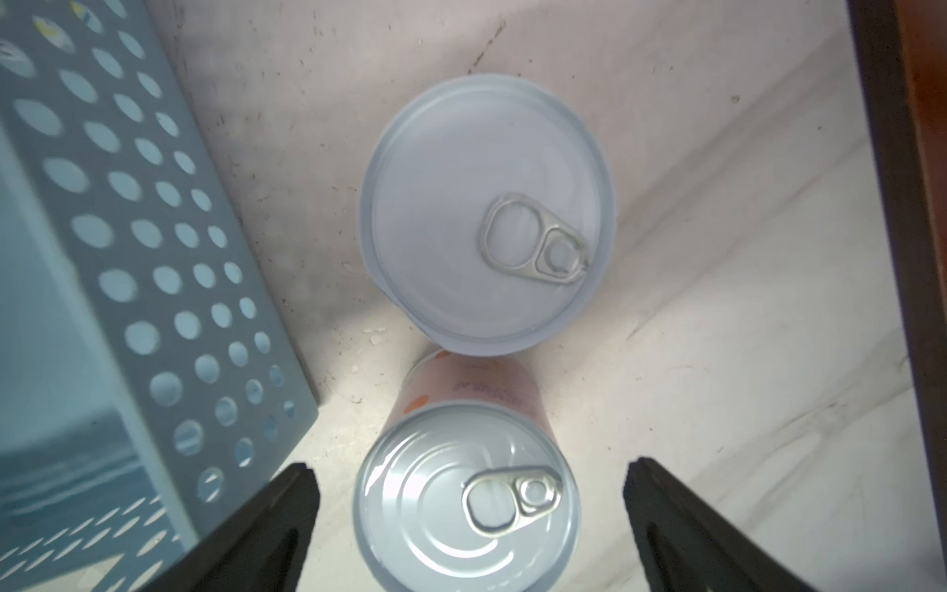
I need to point straight at the light blue basket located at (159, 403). How much left/right, how much up/down?
Answer: In the wrist camera view, aligning the jaws with the light blue basket takes a move of 84mm to the left and 22mm up.
